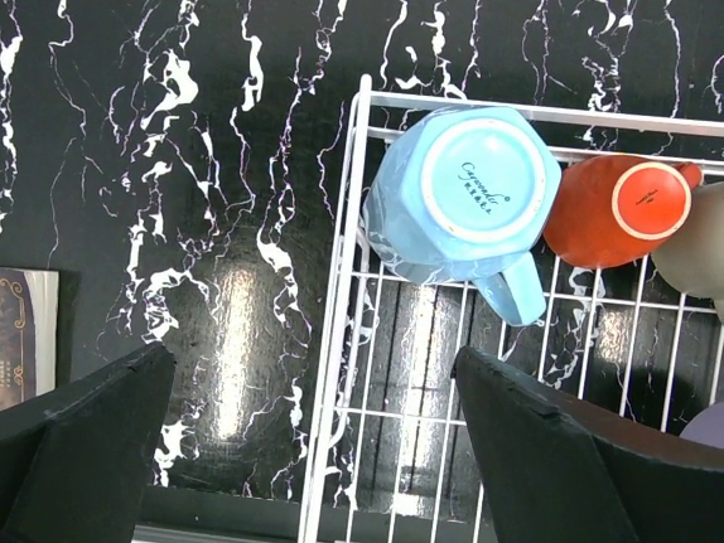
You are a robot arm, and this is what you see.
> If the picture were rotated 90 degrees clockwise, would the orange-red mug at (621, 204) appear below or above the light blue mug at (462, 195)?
below
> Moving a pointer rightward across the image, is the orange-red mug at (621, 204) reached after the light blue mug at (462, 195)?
yes
